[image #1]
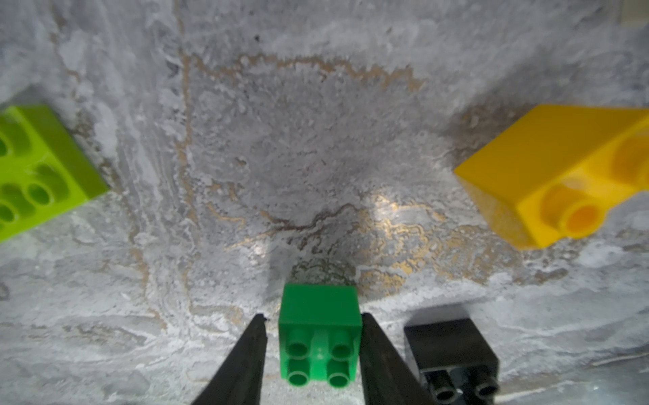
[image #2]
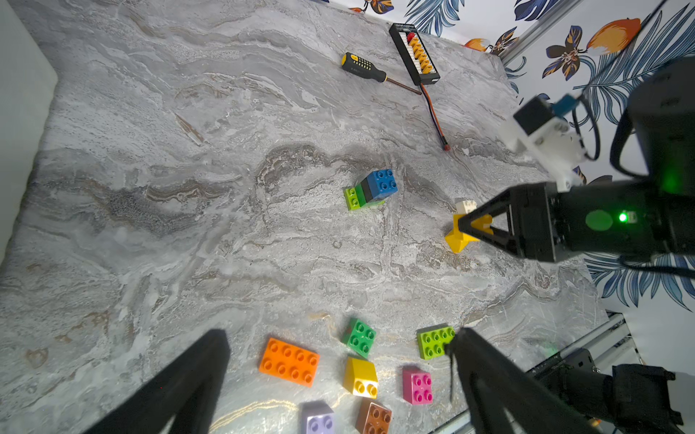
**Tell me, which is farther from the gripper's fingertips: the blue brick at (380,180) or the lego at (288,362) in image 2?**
The blue brick

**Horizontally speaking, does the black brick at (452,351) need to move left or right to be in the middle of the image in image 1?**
Left

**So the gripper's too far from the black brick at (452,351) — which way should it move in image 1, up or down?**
Down

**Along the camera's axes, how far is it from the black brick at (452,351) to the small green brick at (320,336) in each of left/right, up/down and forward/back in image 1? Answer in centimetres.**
Left: 5.7 centimeters, up: 1.4 centimeters, back: 1.4 centimeters

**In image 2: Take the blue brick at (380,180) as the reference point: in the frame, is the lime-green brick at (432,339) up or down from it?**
Down

